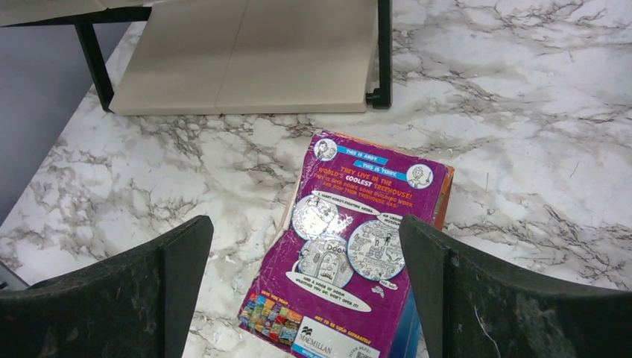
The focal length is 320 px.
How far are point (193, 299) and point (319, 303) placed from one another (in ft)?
0.547

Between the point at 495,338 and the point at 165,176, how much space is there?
0.520 m

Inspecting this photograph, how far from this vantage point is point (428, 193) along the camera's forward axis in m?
0.279

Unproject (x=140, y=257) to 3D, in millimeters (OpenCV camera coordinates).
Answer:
(-51, 22, 93)

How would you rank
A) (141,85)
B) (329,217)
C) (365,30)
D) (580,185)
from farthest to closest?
1. (141,85)
2. (365,30)
3. (580,185)
4. (329,217)

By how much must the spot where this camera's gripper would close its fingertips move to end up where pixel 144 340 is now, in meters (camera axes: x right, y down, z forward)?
(-0.042, 0.026, -0.060)

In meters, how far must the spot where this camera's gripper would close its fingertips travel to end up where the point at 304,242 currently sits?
0.148

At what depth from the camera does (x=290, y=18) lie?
500mm

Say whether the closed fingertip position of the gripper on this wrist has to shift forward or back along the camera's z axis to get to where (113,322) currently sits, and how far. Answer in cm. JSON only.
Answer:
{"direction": "back", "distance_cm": 7.4}

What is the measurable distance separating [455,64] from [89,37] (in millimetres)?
583

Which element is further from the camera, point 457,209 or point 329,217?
point 457,209

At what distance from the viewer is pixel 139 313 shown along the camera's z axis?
8.7 centimetres

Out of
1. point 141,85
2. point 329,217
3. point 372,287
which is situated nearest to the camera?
point 372,287

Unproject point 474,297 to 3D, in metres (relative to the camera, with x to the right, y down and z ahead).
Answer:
(0.039, 0.029, 0.080)

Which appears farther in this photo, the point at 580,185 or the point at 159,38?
the point at 159,38

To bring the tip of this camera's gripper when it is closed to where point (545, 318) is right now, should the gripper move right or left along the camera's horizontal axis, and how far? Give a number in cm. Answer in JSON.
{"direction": "right", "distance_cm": 4.6}

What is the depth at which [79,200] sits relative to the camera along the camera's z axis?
1.808 feet

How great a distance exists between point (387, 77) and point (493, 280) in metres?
0.357

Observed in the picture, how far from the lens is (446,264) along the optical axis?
9.7 cm

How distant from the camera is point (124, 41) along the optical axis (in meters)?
0.673

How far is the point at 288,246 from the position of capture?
29.5cm

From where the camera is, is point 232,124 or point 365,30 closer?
point 365,30

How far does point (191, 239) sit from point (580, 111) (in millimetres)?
416

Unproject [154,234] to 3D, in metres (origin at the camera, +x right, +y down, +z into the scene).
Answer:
(-0.242, 0.079, 0.474)

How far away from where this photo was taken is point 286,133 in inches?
18.17

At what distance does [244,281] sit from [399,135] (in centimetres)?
26.7

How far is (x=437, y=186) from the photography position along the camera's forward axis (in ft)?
0.917
